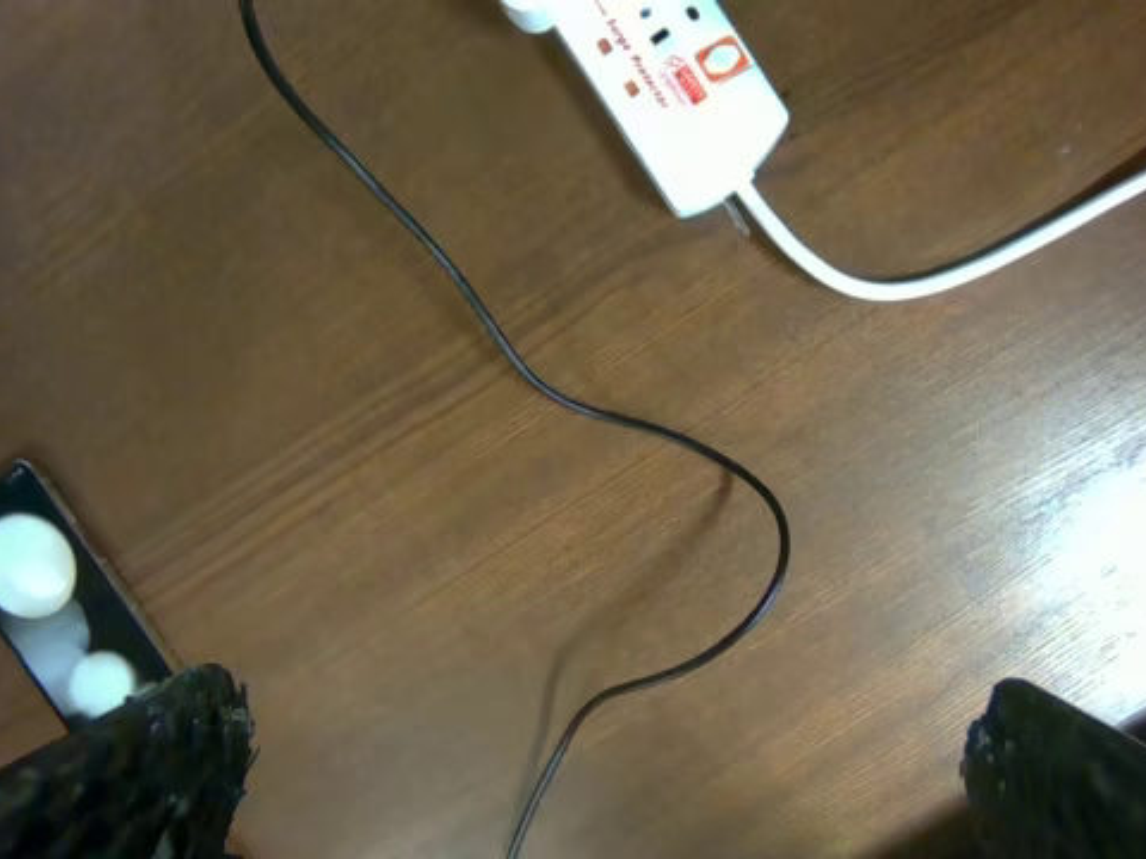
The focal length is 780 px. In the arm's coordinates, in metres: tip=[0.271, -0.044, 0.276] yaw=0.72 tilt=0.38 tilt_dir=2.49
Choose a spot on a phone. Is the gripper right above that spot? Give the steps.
Phone: pixel (44, 607)
Where the gripper would land: (665, 468)
Offset right in the picture ≈ -0.328 m
Offset up in the picture ≈ -0.080 m
Picture right, in the arm's axes = (cos(yaw), sin(yaw)) = (cos(0.72), sin(0.72)) = (0.752, 0.659)
Picture up, in the arm's axes = (-sin(yaw), cos(yaw)) = (-0.659, 0.752)
Move = offset right × picture right + offset up × picture up = -0.328 × (0.752, 0.659) + (-0.080) × (-0.659, 0.752) = (-0.194, -0.276) m
Target = tip + move = (0.271, -0.044) + (-0.194, -0.276) = (0.077, -0.320) m
Length of the move = √((-0.194)² + (-0.276)²) = 0.337 m
Lined up (within 0.02 m)? 0.337 ≥ 0.02, so no
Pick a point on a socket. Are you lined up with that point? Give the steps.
Socket: pixel (672, 68)
Where the gripper would land: (665, 468)
Offset right in the picture ≈ 0.002 m
Offset up in the picture ≈ 0.181 m
Picture right, in the arm's axes = (cos(yaw), sin(yaw)) = (cos(0.72), sin(0.72)) = (0.752, 0.659)
Picture up, in the arm's axes = (-sin(yaw), cos(yaw)) = (-0.659, 0.752)
Move = offset right × picture right + offset up × picture up = 0.002 × (0.752, 0.659) + 0.181 × (-0.659, 0.752) = (-0.118, 0.137) m
Target = tip + move = (0.271, -0.044) + (-0.118, 0.137) = (0.153, 0.093) m
Length of the move = √((-0.118)² + 0.137²) = 0.181 m
Lined up (within 0.02 m)? 0.181 ≥ 0.02, so no
